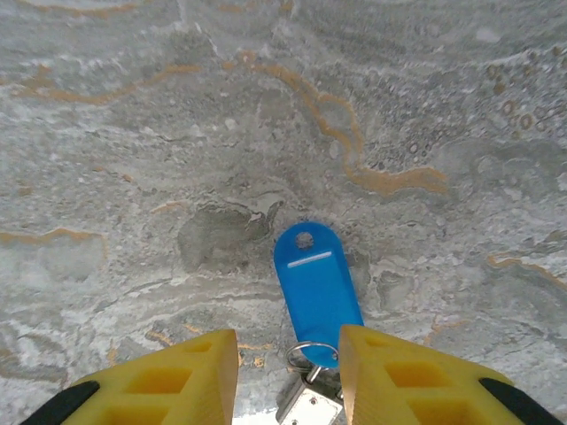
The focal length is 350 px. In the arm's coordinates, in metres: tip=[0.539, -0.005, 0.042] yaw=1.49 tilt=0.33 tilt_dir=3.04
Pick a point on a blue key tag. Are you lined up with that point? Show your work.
Blue key tag: pixel (316, 288)
Where the gripper would land: (287, 313)
Offset right in the image ~ 0.010 m
Offset up in the image ~ 0.009 m
Image right, in the arm's axes = (cos(yaw), sin(yaw)) = (cos(1.49), sin(1.49)) = (0.081, 0.997)
Image up, in the arm's axes = (-sin(yaw), cos(yaw)) = (-0.997, 0.081)
Move = offset right * image right + offset up * image up = 0.010 * (0.081, 0.997) + 0.009 * (-0.997, 0.081) = (-0.008, 0.011) m
Goal = tip + move = (0.539, -0.005) + (-0.008, 0.011) = (0.531, 0.006) m
Length of the move = sqrt((-0.008)**2 + 0.011**2) = 0.014 m
Lined up (within 0.02 m)? 0.014 < 0.02, so yes
